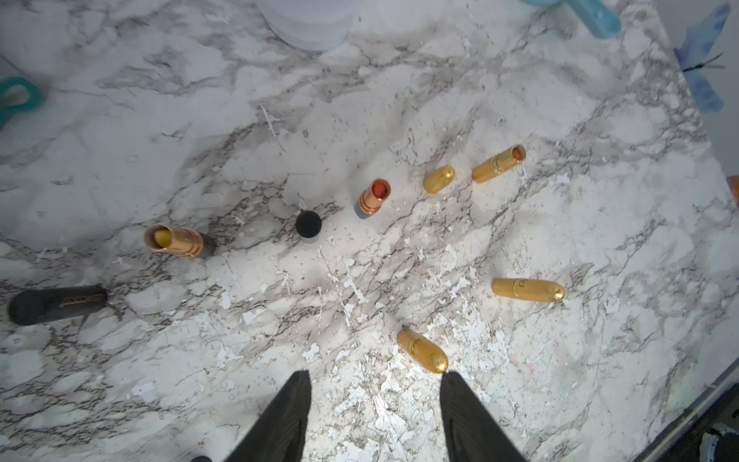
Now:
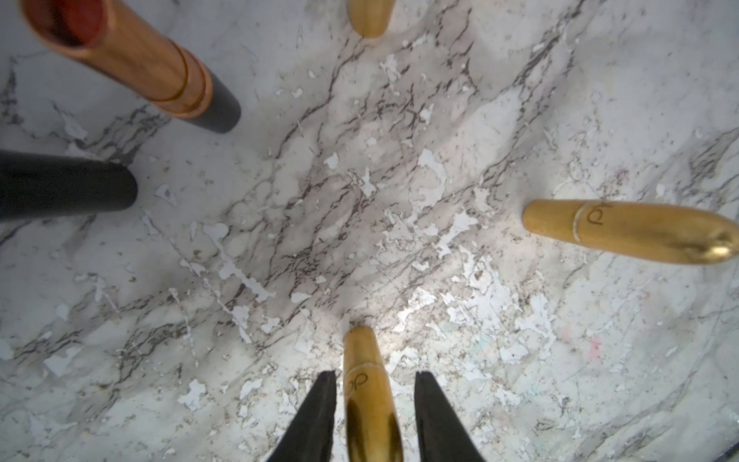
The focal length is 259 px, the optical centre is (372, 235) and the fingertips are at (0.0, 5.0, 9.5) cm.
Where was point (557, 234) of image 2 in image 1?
[507, 294]
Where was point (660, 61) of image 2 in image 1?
[551, 226]
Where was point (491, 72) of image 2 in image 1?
[479, 216]
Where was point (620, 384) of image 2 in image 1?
[547, 401]
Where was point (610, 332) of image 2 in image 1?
[539, 363]
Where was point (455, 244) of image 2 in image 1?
[459, 293]
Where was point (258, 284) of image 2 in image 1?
[361, 293]
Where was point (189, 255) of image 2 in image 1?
[332, 271]
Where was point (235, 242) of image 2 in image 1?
[356, 269]
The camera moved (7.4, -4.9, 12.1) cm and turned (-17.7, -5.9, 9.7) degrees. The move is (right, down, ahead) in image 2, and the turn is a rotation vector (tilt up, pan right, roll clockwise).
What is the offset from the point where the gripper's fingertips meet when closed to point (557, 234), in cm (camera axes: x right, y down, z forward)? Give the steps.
Match in image 1: (507, 294)
Lens distortion: small, but non-square pixels can throw off triangulation
Depth ~ 12.2 cm
Right of the camera = (x - centre x) * depth / focal length = (557 - 372) * 12.2 / 259 = 8.7 cm
Down from the camera = (y - centre y) * depth / focal length = (234 - 235) * 12.2 / 259 = 0.0 cm
Offset = (right, down, depth) - fingertips = (8.7, 0.0, 12.2) - (0.0, 5.0, 9.5) = (8.7, -5.0, 2.7) cm
Is that point where the fingertips would close? no
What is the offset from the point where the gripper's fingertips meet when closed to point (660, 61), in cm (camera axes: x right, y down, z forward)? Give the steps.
Match in image 1: (551, 226)
Lens distortion: small
Corrected for the turn = (551, 226) rotated by (17.7, 5.9, -9.7) degrees = (599, 99)
Parallax in x = 599 - 660 = -61 px
Pixels from centre = 599 - 372 = 227 px
Depth = (focal length * move right - pixels from centre * move ahead) / parallax = (259 * 7.4 - 227 * 12.1) / (-61) = (1916.6 - 2746.7) / (-61) = -830.1 / (-61) = 13.6 cm
Right of the camera ~ 15.1 cm
Down from the camera ~ -8.6 cm
Offset = (right, down, depth) - fingertips = (15.1, -8.6, 13.6) - (0.0, 5.0, 9.5) = (15.1, -13.6, 4.1) cm
Is that point where the fingertips would close? no
